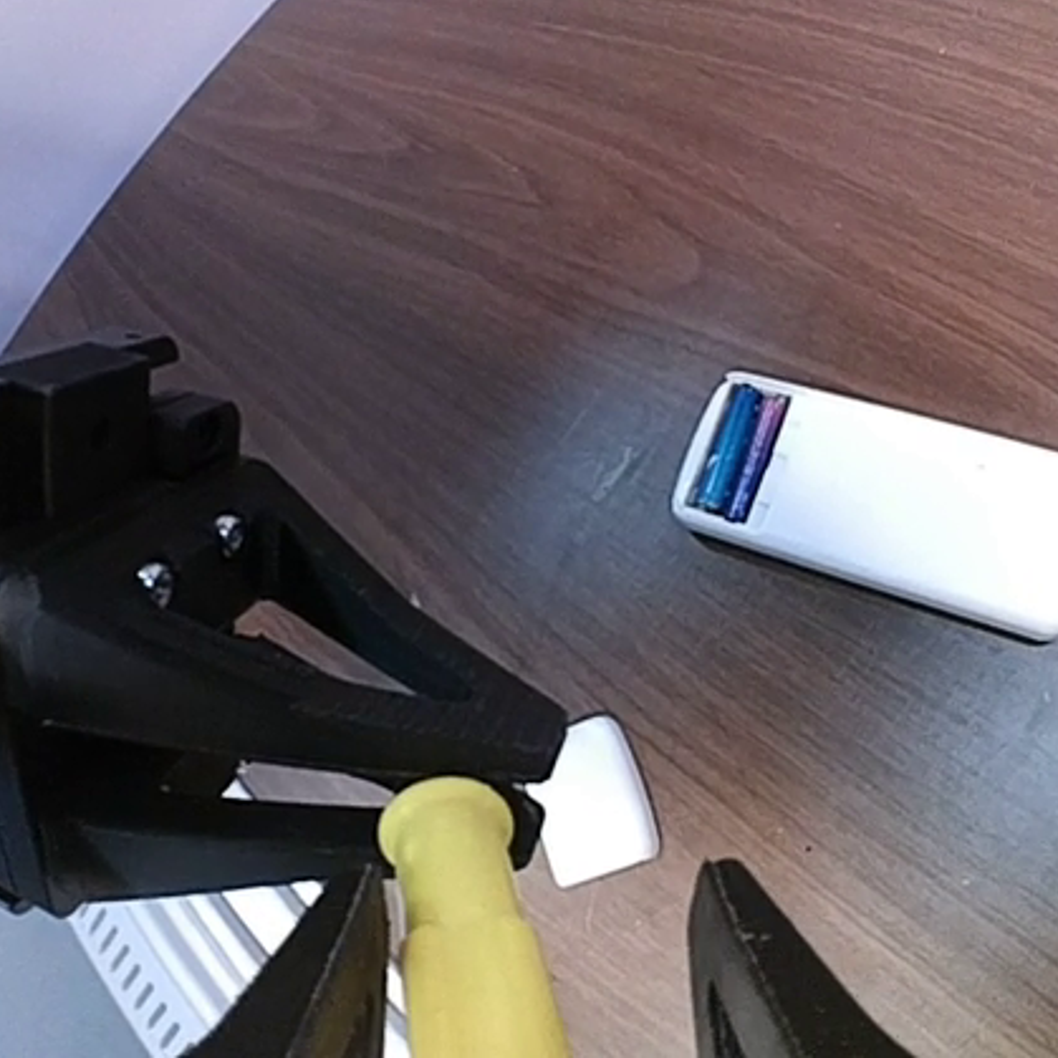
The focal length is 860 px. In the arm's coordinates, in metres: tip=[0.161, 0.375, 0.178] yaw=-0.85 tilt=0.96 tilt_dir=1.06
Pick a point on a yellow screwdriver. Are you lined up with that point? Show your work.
Yellow screwdriver: at (465, 920)
Where the gripper would land if it went straight down: (538, 905)
Gap right in the picture ≈ -0.004 m
Gap up in the picture ≈ -0.002 m
Picture right, in the arm's axes = (cos(yaw), sin(yaw)) = (cos(-0.85), sin(-0.85)) = (0.660, -0.751)
Picture up, in the arm's axes = (-sin(yaw), cos(yaw)) = (0.751, 0.660)
Move = gap right × picture right + gap up × picture up = -0.004 × (0.660, -0.751) + (-0.002) × (0.751, 0.660) = (-0.004, 0.002) m
Target = tip + move = (0.161, 0.375) + (-0.004, 0.002) = (0.157, 0.377) m
Distance to move = √((-0.004)² + 0.002²) = 0.004 m
Lined up (within 0.02 m)? 0.004 < 0.02, so yes
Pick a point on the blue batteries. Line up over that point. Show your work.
Blue batteries: at (738, 460)
Where the gripper would land if it went straight down: (538, 905)
Gap right in the picture ≈ 0.001 m
Gap up in the picture ≈ 0.122 m
Picture right, in the arm's axes = (cos(yaw), sin(yaw)) = (cos(-0.85), sin(-0.85)) = (0.660, -0.751)
Picture up, in the arm's axes = (-sin(yaw), cos(yaw)) = (0.751, 0.660)
Move = gap right × picture right + gap up × picture up = 0.001 × (0.660, -0.751) + 0.122 × (0.751, 0.660) = (0.092, 0.080) m
Target = tip + move = (0.161, 0.375) + (0.092, 0.080) = (0.253, 0.455) m
Distance to move = √(0.092² + 0.080²) = 0.122 m
Lined up to begin with (within 0.02 m)? 0.122 ≥ 0.02, so no
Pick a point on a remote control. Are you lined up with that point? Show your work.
Remote control: at (943, 513)
Where the gripper would land if it went straight down: (538, 905)
Gap right in the picture ≈ 0.061 m
Gap up in the picture ≈ 0.090 m
Picture right, in the arm's axes = (cos(yaw), sin(yaw)) = (cos(-0.85), sin(-0.85)) = (0.660, -0.751)
Picture up, in the arm's axes = (-sin(yaw), cos(yaw)) = (0.751, 0.660)
Move = gap right × picture right + gap up × picture up = 0.061 × (0.660, -0.751) + 0.090 × (0.751, 0.660) = (0.108, 0.014) m
Target = tip + move = (0.161, 0.375) + (0.108, 0.014) = (0.269, 0.389) m
Distance to move = √(0.108² + 0.014²) = 0.109 m
Lined up (within 0.02 m)? 0.109 ≥ 0.02, so no
